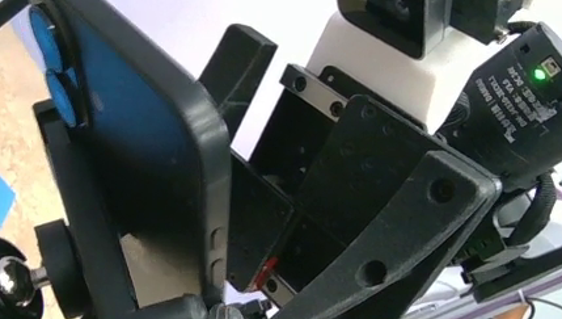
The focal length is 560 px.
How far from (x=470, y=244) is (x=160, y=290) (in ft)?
0.757

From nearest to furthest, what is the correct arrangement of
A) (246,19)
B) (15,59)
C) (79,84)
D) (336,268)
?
(79,84) → (336,268) → (15,59) → (246,19)

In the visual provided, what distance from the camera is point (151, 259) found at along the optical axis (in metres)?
0.132

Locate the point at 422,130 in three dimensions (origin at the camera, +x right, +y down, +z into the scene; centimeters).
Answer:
(4.7, -0.9, 20.1)

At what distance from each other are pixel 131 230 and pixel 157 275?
0.50 inches

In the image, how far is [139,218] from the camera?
12.7 centimetres

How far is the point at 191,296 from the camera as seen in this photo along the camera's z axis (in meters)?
0.124

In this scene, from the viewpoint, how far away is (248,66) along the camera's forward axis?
225 millimetres

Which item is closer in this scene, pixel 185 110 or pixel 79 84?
pixel 185 110

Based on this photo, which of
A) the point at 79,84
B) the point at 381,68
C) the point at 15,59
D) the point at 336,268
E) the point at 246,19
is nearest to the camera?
the point at 79,84

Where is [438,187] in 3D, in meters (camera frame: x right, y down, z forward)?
(0.048, 0.009, 0.184)

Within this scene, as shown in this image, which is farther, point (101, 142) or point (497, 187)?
point (497, 187)

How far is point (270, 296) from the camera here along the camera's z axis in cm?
24.7

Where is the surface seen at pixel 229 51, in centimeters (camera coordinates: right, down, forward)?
(-2.1, -4.2, 22.9)

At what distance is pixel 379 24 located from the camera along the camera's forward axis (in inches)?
8.46

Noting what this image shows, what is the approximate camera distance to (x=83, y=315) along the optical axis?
13.0 centimetres

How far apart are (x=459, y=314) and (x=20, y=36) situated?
73.6cm

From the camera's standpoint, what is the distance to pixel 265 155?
25.1 cm

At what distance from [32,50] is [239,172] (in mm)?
587

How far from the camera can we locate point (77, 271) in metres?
0.127

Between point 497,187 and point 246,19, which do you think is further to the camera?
point 246,19

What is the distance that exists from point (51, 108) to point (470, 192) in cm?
12.3

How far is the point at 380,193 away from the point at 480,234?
13.5 centimetres
